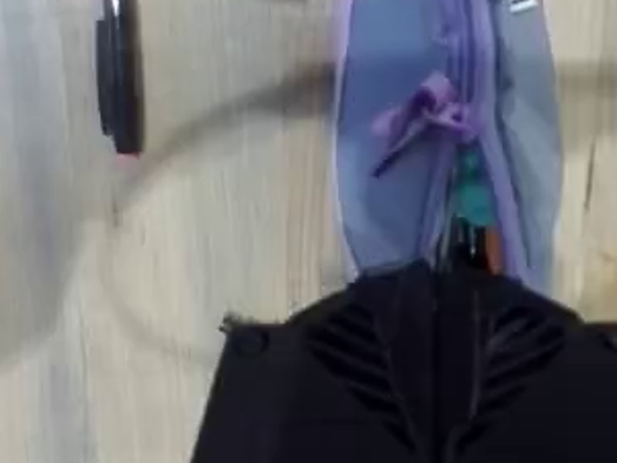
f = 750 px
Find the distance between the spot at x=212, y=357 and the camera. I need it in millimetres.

Close to 362 mm.

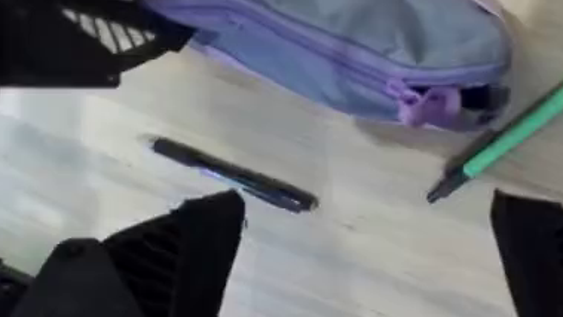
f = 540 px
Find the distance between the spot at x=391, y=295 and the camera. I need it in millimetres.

Close to 402 mm.

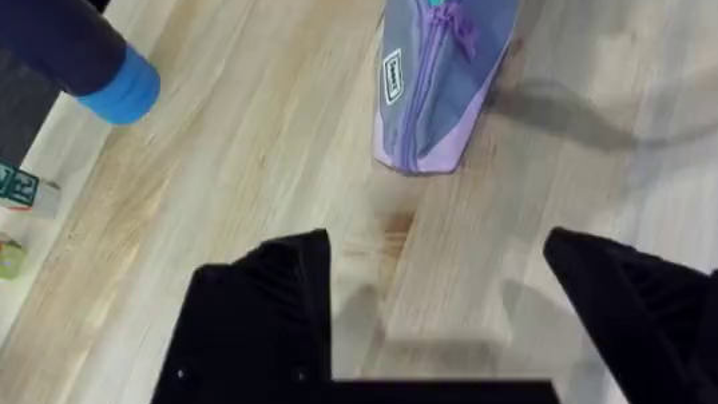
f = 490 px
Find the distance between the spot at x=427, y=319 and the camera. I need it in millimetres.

Close to 370 mm.

